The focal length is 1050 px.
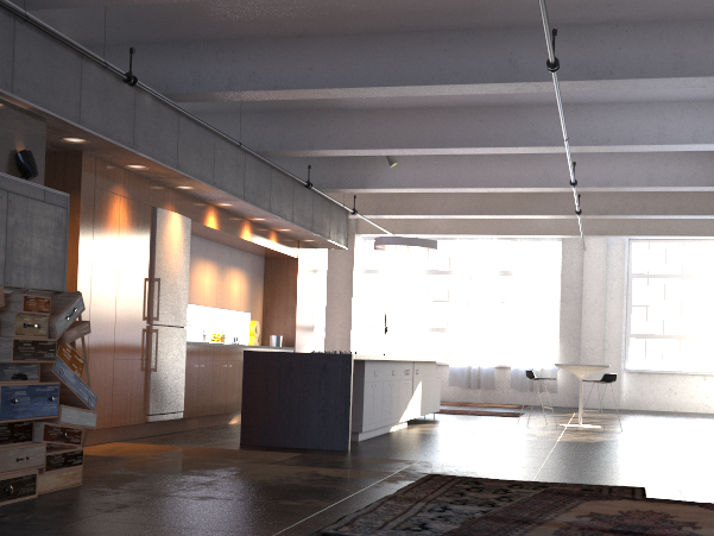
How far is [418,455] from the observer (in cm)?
1011

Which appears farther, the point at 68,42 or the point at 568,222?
the point at 568,222

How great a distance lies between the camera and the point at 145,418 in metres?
10.9

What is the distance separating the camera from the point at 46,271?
26.3ft

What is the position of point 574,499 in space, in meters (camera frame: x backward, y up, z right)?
(-6.99, -1.55, 1.46)

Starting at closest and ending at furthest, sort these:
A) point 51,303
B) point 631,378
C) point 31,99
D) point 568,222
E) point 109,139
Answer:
point 51,303 → point 31,99 → point 109,139 → point 568,222 → point 631,378

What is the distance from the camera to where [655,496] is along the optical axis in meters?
7.63

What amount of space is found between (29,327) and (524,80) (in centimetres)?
526

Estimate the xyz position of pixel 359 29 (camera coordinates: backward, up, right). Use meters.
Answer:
(-9.93, 2.20, 0.01)

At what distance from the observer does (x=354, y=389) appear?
453 inches

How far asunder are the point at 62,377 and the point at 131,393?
12.7 ft

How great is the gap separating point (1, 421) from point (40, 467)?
1.75 feet

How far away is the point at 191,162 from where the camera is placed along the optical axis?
35.6ft

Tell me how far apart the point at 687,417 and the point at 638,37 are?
12.4 m

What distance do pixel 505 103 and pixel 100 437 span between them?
239 inches

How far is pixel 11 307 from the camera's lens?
625 cm

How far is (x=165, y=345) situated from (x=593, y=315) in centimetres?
1395

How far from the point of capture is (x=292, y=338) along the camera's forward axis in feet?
53.5

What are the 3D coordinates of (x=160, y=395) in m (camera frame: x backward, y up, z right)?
(-11.17, -1.36, -2.10)

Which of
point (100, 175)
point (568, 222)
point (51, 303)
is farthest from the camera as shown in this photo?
point (568, 222)

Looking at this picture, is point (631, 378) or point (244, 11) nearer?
point (244, 11)

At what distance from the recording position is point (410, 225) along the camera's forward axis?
21628 millimetres

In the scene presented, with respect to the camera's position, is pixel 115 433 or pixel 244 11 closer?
pixel 244 11
